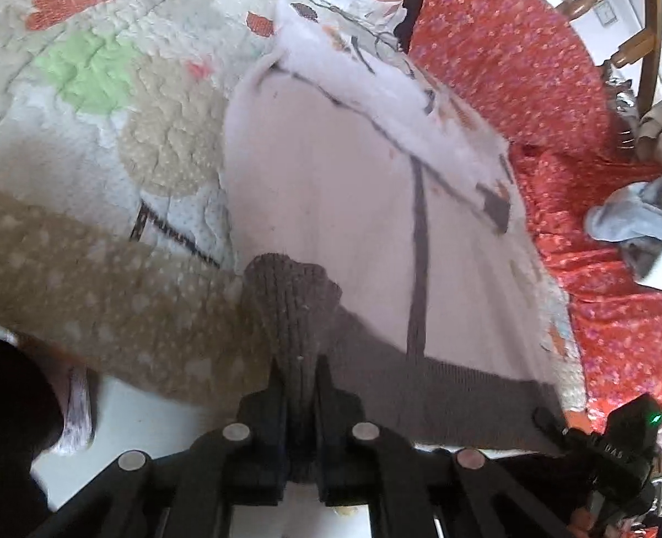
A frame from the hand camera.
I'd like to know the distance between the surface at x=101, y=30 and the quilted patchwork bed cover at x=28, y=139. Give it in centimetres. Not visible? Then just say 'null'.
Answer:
12.8
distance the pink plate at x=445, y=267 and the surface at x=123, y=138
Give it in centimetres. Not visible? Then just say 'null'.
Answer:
null
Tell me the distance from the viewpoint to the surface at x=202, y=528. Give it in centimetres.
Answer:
4.4
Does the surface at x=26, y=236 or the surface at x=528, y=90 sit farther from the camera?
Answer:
surface at x=528, y=90
